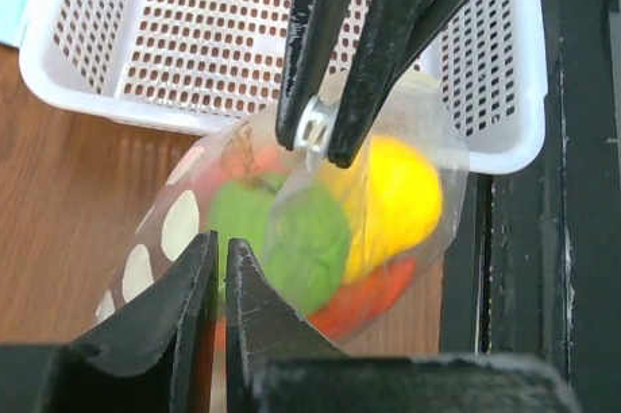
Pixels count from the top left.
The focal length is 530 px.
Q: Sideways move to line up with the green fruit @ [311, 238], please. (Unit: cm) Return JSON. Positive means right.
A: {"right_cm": 3.3}
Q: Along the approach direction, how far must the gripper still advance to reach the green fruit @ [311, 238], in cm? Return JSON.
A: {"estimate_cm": 4.2}
